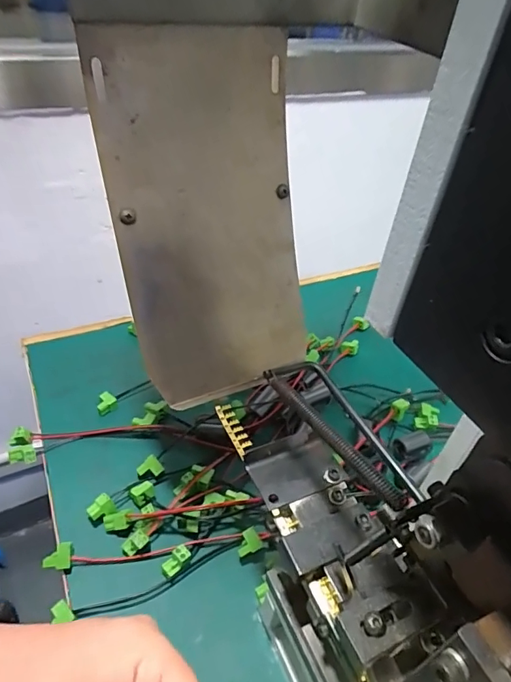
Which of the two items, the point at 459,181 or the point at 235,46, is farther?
the point at 235,46

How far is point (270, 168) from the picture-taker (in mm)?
304

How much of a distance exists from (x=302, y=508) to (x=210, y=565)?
0.413ft

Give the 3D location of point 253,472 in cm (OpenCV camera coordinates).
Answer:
(-0.1, 7.4, 26.1)

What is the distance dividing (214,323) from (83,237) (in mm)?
532

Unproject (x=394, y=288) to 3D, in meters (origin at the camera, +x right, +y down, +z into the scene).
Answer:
(0.038, -0.014, 0.126)

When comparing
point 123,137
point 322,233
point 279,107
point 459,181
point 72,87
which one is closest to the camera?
point 459,181

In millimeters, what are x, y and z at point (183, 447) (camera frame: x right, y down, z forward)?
(-60, 90, 391)

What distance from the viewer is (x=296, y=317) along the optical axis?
33.5 cm

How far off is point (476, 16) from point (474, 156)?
1.00 inches

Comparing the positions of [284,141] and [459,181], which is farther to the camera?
[284,141]

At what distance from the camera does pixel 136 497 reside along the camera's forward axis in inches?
13.93

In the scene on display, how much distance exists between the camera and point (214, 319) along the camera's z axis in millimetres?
311

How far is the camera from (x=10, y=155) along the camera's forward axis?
637 mm

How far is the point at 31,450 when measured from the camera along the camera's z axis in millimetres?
375

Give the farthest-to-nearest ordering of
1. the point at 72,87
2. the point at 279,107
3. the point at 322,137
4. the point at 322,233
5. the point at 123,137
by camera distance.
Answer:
the point at 72,87, the point at 322,233, the point at 322,137, the point at 279,107, the point at 123,137

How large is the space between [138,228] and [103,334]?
0.255 metres

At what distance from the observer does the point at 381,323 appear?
0.442 ft

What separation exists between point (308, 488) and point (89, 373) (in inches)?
13.18

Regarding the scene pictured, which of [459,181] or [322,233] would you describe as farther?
[322,233]

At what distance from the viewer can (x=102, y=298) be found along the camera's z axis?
2.721 feet

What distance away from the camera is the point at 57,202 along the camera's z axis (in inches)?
27.76
